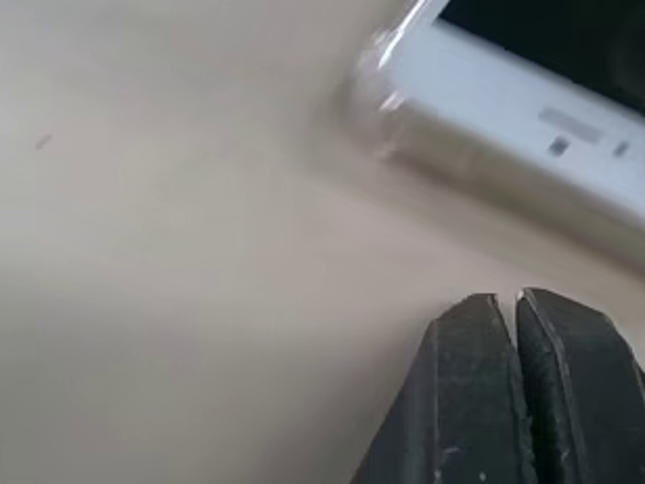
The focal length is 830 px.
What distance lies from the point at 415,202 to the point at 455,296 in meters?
0.01

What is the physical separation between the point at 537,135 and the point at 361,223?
0.089ft

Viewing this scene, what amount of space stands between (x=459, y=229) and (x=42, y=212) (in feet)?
0.17

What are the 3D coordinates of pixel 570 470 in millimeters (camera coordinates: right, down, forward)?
(19, 18, 61)

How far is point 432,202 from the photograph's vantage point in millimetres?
110

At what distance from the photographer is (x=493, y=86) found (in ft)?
0.38

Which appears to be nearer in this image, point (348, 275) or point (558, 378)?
point (558, 378)

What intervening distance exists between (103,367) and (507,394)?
4.6cm

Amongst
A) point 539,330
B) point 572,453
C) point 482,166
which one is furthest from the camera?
point 482,166

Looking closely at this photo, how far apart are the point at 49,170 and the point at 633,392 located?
0.254ft

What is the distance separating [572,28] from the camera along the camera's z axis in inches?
4.83

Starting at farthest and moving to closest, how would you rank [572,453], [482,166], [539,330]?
[482,166] → [539,330] → [572,453]

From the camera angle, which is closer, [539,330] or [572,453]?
[572,453]

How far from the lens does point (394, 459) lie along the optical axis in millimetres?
66

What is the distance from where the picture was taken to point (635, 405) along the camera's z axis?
0.07 metres

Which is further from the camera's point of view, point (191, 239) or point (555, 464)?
point (191, 239)

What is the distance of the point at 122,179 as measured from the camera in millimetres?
110

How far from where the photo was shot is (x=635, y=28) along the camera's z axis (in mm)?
123

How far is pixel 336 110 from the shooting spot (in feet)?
0.39

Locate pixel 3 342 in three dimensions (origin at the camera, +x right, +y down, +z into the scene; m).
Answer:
(-0.035, 0.011, 0.096)

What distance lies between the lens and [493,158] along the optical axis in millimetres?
110

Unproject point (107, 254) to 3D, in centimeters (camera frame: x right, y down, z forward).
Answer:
(-2.5, 0.2, 10.4)
